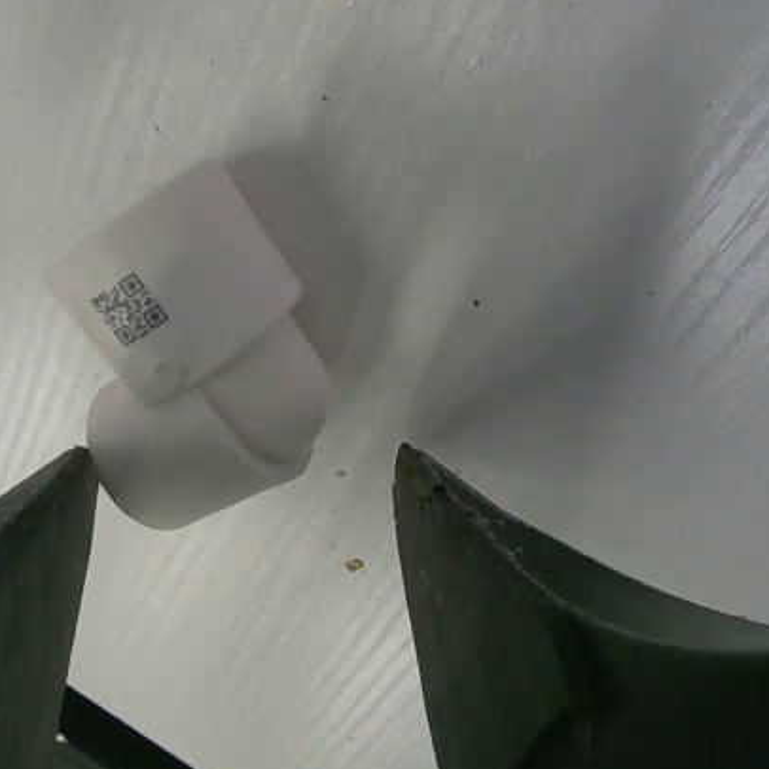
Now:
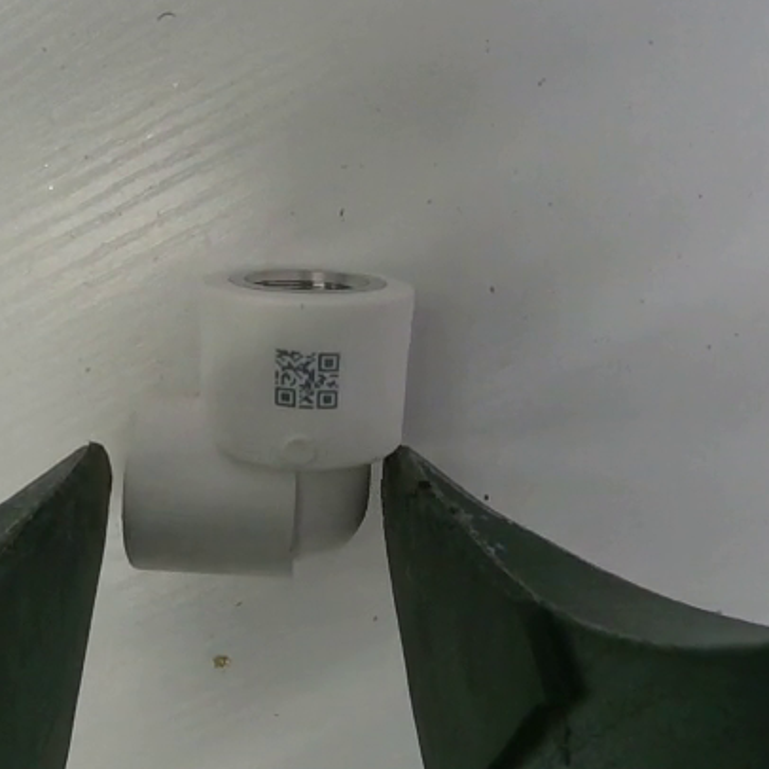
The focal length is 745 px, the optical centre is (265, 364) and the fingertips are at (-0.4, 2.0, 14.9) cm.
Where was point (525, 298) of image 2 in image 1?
[361, 85]
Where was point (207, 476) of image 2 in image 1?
[142, 425]
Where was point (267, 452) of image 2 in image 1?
[151, 386]
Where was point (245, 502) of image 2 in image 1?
[183, 435]
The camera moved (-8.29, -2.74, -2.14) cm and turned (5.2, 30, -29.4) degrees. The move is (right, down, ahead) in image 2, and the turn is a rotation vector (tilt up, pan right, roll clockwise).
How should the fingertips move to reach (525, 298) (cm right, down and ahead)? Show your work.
Same point in image 1: (361, 85)
Lens distortion: small
With the camera's turn undone = (361, 85) rotated by (-5.2, -30, 29.4) degrees = (89, 135)
Disparity in x = 89 - 525 = -436 px
Pixels from centre = 89 - 265 = -176 px
Depth = (focal length * move right - pixels from centre * move ahead) / disparity = (745 * (-8.29) - (-176) * (-2.14)) / (-436) = (-6176.05 - 376.64) / (-436) = -6552.69 / (-436) = 15.0 cm
Right of the camera = (x - centre x) * depth / focal length = (525 - 265) * 15.0 / 745 = 5.2 cm
Down from the camera = (y - centre y) * depth / focal length = (298 - 364) * 15.0 / 745 = -1.3 cm
From the fingertips = (right, down, depth) - fingertips = (5.2, -1.3, 15.0) - (-0.4, 2.0, 14.9) = (5.6, -3.3, 0.1) cm
Is that point where the fingertips would close? no
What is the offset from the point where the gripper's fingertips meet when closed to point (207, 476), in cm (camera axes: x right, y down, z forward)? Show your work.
Same point in image 1: (142, 425)
Lens distortion: small
With the camera's turn undone = (142, 425) rotated by (-5.2, -30, 29.4) degrees = (-370, 311)
Disparity in x = -370 - 207 = -577 px
Pixels from centre = -370 - 265 = -635 px
Depth = (focal length * move right - pixels from centre * move ahead) / disparity = (745 * (-8.29) - (-635) * (-2.14)) / (-577) = (-6176.05 - 1358.9) / (-577) = -7534.95 / (-577) = 13.1 cm
Right of the camera = (x - centre x) * depth / focal length = (207 - 265) * 13.1 / 745 = -1.0 cm
Down from the camera = (y - centre y) * depth / focal length = (476 - 364) * 13.1 / 745 = 2.0 cm
From the fingertips = (right, down, depth) - fingertips = (-1.0, 2.0, 13.1) - (-0.4, 2.0, 14.9) = (-0.6, 0.0, -1.8) cm
Is that point where the fingertips would close? maybe
